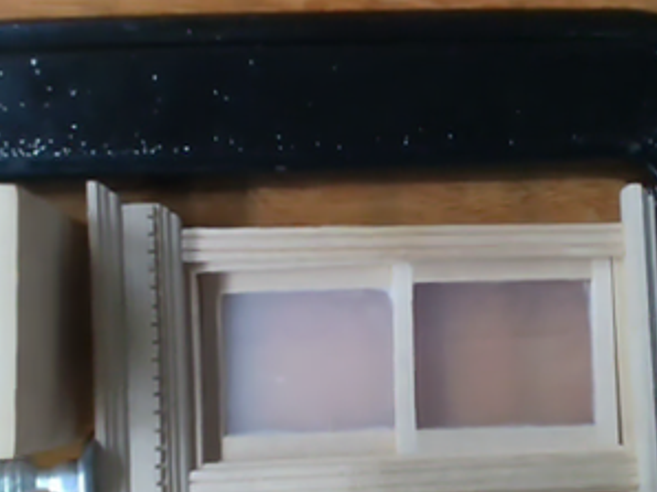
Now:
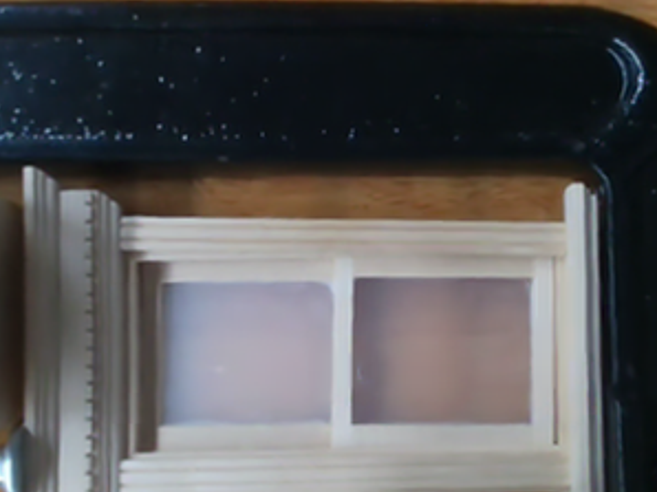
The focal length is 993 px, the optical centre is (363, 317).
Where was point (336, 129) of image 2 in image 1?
[391, 136]
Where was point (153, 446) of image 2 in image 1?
[219, 457]
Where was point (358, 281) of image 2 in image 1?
[416, 286]
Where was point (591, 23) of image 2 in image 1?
[638, 26]
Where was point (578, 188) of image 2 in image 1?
[635, 189]
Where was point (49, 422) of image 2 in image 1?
[119, 435]
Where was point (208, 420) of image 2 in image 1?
[272, 429]
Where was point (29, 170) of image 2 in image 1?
[92, 185]
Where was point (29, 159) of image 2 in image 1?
[89, 174]
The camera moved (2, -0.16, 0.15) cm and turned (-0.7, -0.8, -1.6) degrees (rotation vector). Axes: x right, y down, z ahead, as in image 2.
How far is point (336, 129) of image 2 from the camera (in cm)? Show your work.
In image 1: (391, 136)
Lens distortion: small
With the camera's turn undone = (391, 136) rotated by (0.7, 0.8, 1.6) degrees = (410, 124)
Parallax in x = 410 - 336 = 74 px
Pixels from centre = 410 - 363 = 47 px
Depth = (focal length × move right - pixels from centre × move ahead) / parallax = (993 × 2 - 47 × 0.15) / 74 = (1986 - 7.05) / 74 = 1978.95 / 74 = 26.7 cm
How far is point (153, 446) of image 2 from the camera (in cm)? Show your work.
In image 1: (219, 457)
Lens distortion: small
With the camera's turn undone = (219, 457) rotated by (0.7, 0.8, 1.6) degrees = (230, 441)
Parallax in x = 230 - 153 = 77 px
Pixels from centre = 230 - 363 = -133 px
Depth = (focal length × move right - pixels from centre × move ahead) / parallax = (993 × 2 - (-133) × 0.15) / 77 = (1986 - (-19.95)) / 77 = 2005.95 / 77 = 26.1 cm
